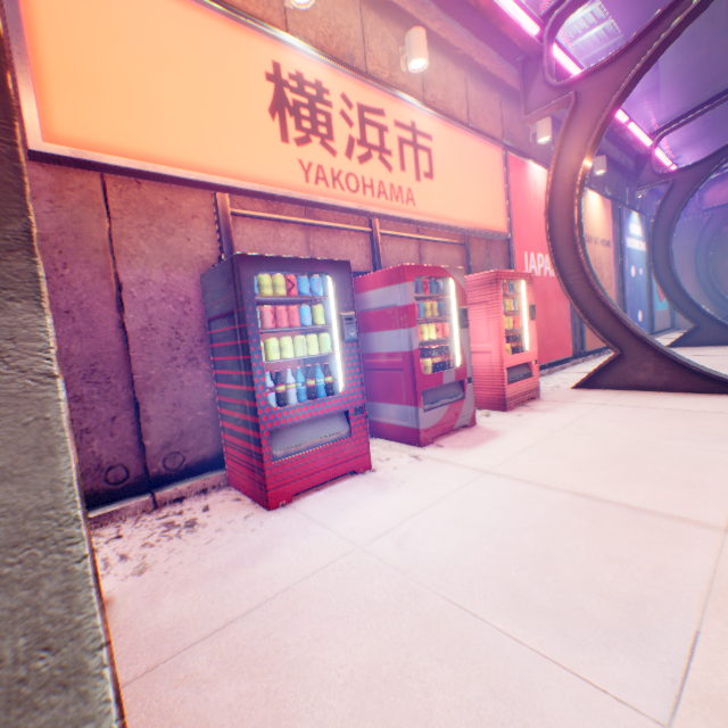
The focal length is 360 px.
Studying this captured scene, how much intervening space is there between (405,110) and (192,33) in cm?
283

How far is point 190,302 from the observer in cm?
353

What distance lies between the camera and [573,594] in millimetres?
1733

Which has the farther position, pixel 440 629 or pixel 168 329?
pixel 168 329

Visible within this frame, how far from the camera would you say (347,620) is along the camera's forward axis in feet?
5.63

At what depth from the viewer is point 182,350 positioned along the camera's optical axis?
11.4 ft

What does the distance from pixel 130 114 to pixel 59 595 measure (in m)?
3.49

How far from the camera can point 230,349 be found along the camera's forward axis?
10.2ft

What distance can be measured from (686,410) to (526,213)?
493 cm

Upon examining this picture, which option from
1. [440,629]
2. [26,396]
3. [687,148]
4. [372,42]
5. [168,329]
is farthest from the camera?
[687,148]

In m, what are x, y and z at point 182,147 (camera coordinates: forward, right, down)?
(3.22, -1.61, -1.92)

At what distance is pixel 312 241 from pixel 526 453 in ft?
11.0

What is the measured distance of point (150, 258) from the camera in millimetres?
3322

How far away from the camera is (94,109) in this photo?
9.26ft

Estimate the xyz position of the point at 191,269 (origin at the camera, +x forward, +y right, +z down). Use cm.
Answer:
(355, -168, -93)

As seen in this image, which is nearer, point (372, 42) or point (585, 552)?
point (585, 552)

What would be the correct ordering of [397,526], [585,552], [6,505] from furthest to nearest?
[397,526] → [585,552] → [6,505]

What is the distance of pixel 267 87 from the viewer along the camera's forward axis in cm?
375

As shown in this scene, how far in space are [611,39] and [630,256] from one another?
598 inches

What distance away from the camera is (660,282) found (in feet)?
35.8

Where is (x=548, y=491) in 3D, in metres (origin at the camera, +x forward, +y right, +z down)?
(2.76, 1.40, 0.97)

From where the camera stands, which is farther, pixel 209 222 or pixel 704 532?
pixel 209 222

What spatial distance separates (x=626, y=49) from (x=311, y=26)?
460cm
